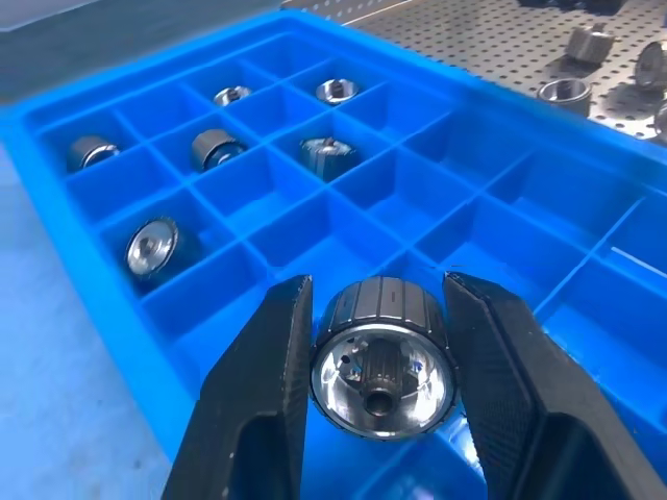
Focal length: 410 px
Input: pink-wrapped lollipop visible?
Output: Nope
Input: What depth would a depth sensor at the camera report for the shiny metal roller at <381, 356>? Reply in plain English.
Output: It's roughly 3.5 inches from the lens.
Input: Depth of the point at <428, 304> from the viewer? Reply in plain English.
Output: The camera is 3.9 inches from the point at <428, 304>.
